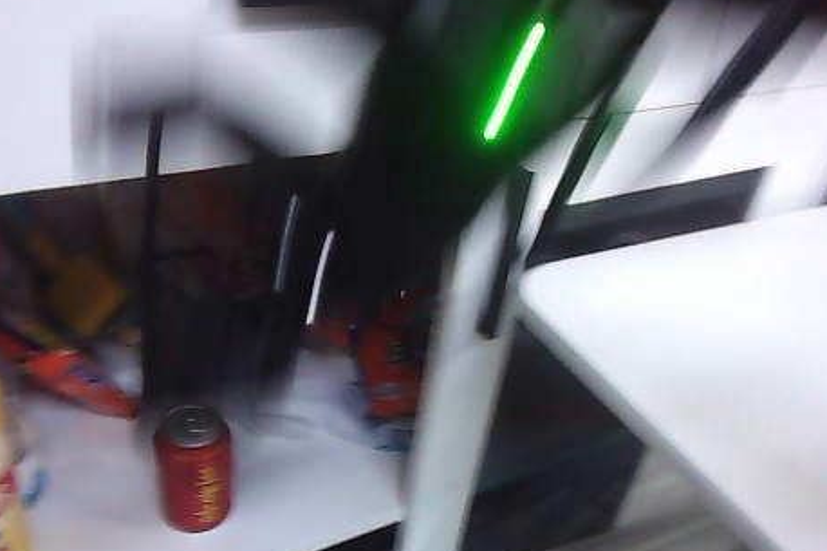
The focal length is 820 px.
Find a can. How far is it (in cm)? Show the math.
Position in the image: (192, 438)
Endpoints: (159, 471), (231, 466)
Span in the image = √((231 − 159)² + (471 − 466)²) = 72 px
Physical span ≈ 6.2 cm
Depth = focal length × physical span ÷ span in the image = 820 × 6.2 ÷ 72 = 70.6 cm
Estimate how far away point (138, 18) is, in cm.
40.1
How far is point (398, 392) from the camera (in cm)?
88.3
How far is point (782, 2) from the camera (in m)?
0.20
